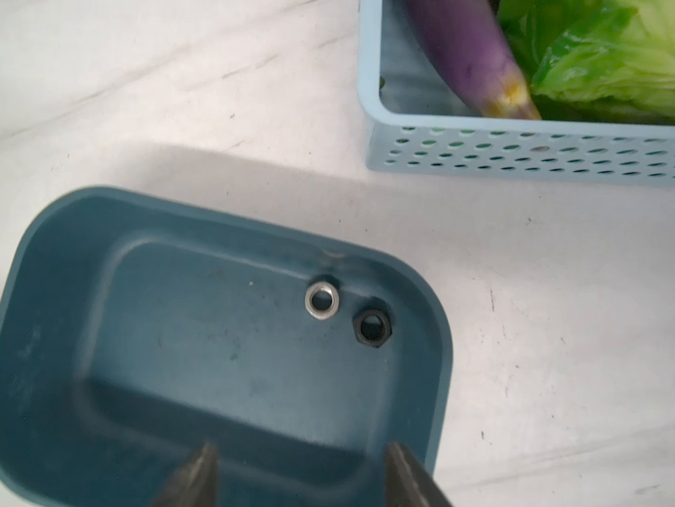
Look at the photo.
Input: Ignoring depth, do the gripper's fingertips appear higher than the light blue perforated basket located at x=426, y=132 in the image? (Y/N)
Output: N.
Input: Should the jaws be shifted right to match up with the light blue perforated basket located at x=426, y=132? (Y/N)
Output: Y
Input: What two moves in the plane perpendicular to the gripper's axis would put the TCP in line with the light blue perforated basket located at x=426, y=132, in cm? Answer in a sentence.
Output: The sideways and vertical offset from the gripper's axis to the light blue perforated basket located at x=426, y=132 is 6 cm right and 7 cm up.
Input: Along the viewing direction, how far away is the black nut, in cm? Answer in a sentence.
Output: The black nut appears at a camera distance of 23 cm.
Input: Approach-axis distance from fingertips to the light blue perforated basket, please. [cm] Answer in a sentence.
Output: Projected onto the approach axis, the distance from the fingertips to the light blue perforated basket comes to 12 cm.
